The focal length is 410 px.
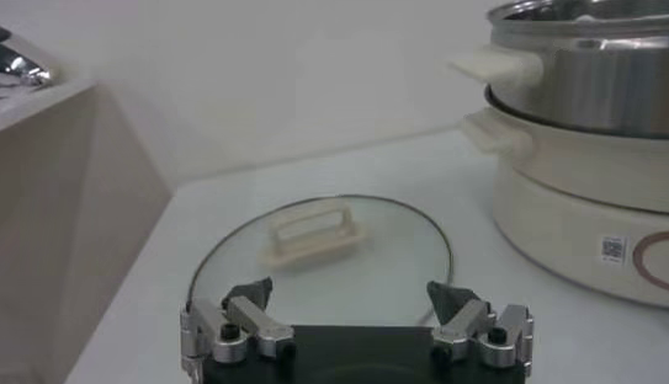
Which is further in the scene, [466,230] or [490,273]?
[466,230]

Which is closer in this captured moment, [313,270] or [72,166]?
[313,270]

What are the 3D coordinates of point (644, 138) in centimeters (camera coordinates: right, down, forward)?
(19.7, -3.4, 25.3)

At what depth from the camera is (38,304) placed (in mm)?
808

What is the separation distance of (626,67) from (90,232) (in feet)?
2.675

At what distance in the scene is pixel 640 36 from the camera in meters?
0.236

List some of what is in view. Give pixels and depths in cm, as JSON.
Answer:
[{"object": "cover", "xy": [409, 250], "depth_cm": 43.7}]

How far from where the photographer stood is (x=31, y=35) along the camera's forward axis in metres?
0.586

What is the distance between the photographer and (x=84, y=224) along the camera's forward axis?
0.735 metres

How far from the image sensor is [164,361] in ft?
1.192

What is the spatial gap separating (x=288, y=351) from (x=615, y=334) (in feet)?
0.938

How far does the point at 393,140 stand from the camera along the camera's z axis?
70.0cm

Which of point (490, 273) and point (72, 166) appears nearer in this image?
point (490, 273)

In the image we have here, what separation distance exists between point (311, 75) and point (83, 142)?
39.2 centimetres

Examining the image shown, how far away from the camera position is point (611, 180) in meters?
0.285

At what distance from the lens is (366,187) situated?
0.574m

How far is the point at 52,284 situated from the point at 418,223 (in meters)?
0.735

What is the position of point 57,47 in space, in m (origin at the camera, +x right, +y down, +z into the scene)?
(-0.412, -0.214, 0.596)
